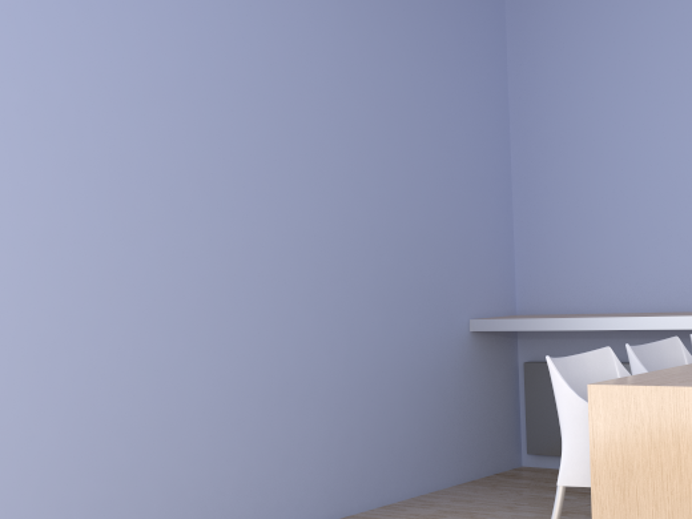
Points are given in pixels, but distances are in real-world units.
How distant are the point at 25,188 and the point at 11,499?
1056 millimetres

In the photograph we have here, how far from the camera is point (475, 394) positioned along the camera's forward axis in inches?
241

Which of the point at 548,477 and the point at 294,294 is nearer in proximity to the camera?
the point at 294,294

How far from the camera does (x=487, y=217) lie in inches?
247

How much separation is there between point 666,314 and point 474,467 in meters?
1.29

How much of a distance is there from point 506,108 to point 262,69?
1888 mm

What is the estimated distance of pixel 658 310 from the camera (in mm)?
5916

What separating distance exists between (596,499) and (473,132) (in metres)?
3.00

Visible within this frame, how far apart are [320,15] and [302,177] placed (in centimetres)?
74

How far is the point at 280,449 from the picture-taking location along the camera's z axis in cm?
498

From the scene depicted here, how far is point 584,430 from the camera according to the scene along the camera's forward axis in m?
3.75

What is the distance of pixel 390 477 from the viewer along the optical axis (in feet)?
18.2

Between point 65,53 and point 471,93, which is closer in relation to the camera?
point 65,53

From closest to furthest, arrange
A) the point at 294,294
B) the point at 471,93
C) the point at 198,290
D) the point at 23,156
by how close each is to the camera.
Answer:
the point at 23,156
the point at 198,290
the point at 294,294
the point at 471,93

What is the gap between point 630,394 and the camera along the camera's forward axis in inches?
137

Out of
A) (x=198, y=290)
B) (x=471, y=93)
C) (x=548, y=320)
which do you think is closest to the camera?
(x=198, y=290)

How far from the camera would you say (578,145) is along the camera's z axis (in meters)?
6.21

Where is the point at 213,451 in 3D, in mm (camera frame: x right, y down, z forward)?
(-527, 766, 4686)

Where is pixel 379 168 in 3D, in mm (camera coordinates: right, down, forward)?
(162, -425, 5587)

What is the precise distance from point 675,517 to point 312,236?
7.53 ft

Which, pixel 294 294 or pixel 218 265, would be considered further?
pixel 294 294

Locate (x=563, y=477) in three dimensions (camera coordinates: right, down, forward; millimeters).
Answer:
(713, 711, 3799)

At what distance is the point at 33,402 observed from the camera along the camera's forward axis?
160 inches
